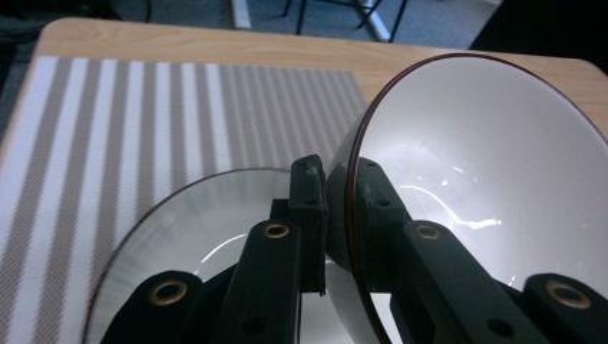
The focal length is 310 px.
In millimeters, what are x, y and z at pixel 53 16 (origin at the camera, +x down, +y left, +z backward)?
(-583, 933, -1152)

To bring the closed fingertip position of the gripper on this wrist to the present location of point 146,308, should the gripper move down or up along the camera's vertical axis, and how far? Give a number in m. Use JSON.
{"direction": "down", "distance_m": 0.016}

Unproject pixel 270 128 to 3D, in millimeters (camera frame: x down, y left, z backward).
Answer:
(-40, 31, -283)

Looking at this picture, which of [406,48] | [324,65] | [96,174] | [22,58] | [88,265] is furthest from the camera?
[22,58]

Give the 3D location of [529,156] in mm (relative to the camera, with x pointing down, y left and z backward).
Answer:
(-8, -111, -152)

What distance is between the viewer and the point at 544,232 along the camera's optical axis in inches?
5.63

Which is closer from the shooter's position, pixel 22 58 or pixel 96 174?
pixel 96 174

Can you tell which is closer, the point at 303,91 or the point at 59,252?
the point at 59,252

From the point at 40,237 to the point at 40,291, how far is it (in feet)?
0.112

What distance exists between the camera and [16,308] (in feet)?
0.546

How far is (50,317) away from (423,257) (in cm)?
20.2

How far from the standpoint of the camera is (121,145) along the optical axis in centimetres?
23.8

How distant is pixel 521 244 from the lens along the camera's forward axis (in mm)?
142

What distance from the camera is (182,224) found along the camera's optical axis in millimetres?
195

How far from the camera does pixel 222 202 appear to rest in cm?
20.9

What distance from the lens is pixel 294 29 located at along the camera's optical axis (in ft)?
4.965

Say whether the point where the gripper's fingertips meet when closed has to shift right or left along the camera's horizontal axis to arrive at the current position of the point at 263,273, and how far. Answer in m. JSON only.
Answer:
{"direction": "left", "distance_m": 0.017}

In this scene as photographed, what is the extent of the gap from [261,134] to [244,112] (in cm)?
2.9

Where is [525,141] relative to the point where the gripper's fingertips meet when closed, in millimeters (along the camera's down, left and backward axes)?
(-23, -99, -39)

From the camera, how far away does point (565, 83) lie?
1.563ft

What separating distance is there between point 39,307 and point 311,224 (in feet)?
0.598

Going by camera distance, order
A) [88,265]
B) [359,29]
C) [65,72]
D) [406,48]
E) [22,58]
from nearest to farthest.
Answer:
[88,265], [65,72], [406,48], [22,58], [359,29]

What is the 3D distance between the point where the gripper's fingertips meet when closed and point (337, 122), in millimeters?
203

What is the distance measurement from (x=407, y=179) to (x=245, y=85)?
0.208m

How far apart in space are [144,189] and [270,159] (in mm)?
98

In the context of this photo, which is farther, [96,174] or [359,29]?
[359,29]

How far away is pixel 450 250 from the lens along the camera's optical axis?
0.064m
